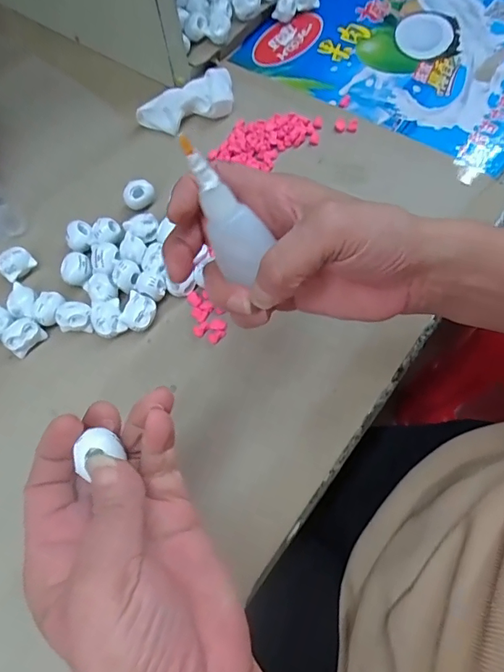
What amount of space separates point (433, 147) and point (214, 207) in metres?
0.267

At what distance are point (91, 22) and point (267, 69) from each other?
0.621ft

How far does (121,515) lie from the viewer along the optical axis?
0.189 metres

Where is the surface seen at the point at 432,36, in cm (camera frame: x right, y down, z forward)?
(18.4, -30.5, 46.5)

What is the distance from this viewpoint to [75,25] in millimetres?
486

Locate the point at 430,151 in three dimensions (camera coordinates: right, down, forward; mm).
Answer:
(154, -160, 395)

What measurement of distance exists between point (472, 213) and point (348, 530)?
30.8cm

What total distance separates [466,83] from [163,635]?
0.501 metres

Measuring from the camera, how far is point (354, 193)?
394 millimetres

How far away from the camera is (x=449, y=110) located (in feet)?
1.358

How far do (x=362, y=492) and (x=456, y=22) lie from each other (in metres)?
0.490

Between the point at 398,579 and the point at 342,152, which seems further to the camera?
the point at 342,152

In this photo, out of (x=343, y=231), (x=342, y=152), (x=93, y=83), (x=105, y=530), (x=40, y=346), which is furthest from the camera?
(x=93, y=83)

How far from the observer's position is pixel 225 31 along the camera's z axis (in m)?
0.443

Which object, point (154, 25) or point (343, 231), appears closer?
point (343, 231)

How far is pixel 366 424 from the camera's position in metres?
0.310

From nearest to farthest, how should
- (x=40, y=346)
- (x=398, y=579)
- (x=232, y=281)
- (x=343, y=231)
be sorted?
1. (x=343, y=231)
2. (x=232, y=281)
3. (x=398, y=579)
4. (x=40, y=346)

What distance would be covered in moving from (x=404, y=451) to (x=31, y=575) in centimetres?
36.6

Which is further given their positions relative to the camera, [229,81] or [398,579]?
[229,81]

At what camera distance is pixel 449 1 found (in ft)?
1.599

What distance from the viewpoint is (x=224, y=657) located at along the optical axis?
0.178m

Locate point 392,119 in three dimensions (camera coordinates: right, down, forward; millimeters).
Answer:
(128, -197, 416)

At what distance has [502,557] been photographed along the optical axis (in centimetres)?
22.0
